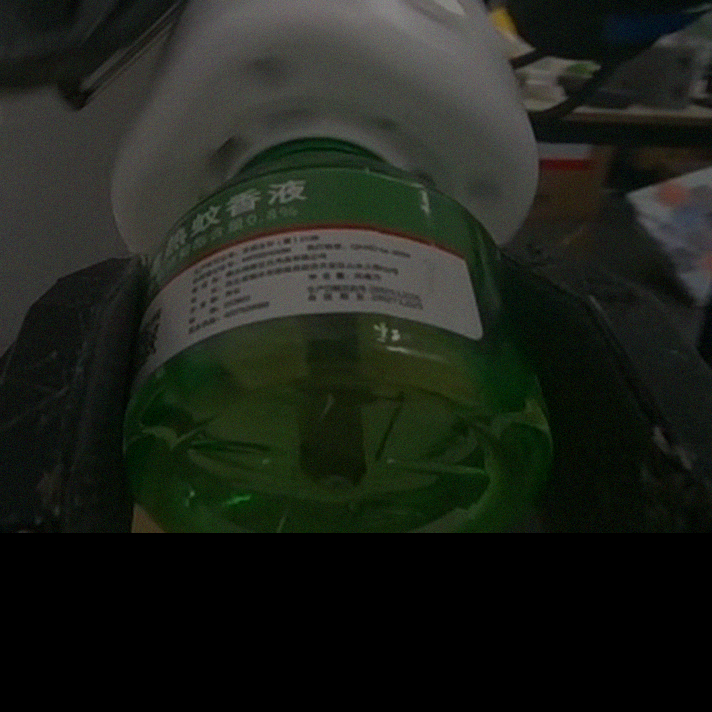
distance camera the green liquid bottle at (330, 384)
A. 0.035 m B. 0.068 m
B.
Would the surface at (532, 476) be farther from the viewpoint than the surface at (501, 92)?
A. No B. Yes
A.
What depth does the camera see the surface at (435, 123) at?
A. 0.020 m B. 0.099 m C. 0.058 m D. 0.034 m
B.
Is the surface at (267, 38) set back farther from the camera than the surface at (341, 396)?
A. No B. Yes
B.
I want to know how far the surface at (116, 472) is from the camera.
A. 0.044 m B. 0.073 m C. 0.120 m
B.
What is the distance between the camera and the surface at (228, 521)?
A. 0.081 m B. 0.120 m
A.
